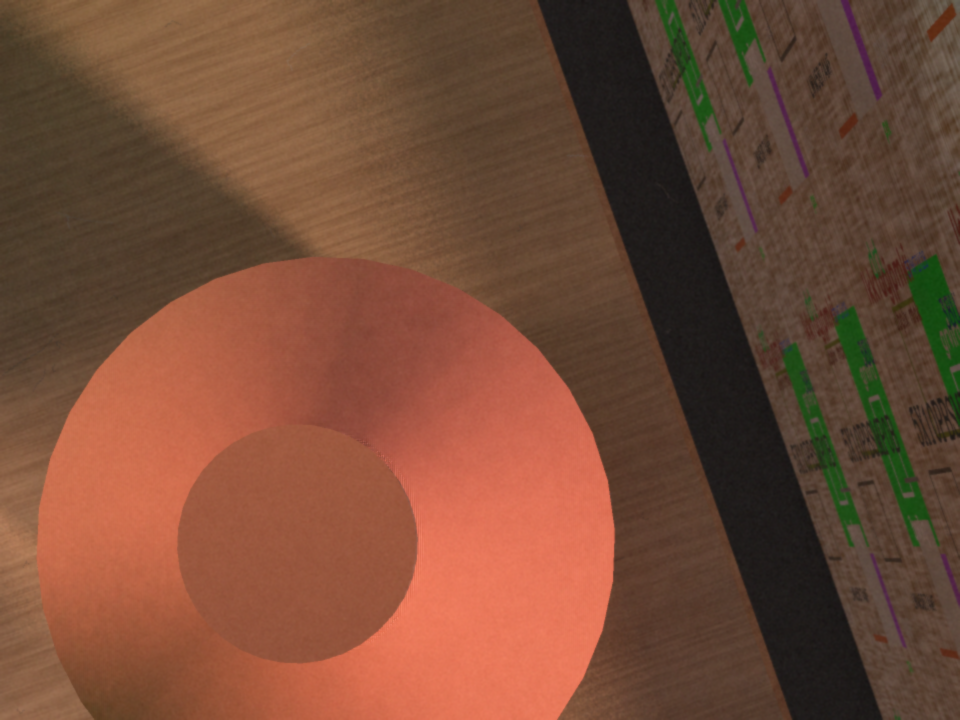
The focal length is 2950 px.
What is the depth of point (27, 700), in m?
0.678
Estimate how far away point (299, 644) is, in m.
0.370
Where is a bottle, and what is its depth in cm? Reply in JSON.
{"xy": [322, 512], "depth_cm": 37.1}
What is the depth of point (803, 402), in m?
1.262
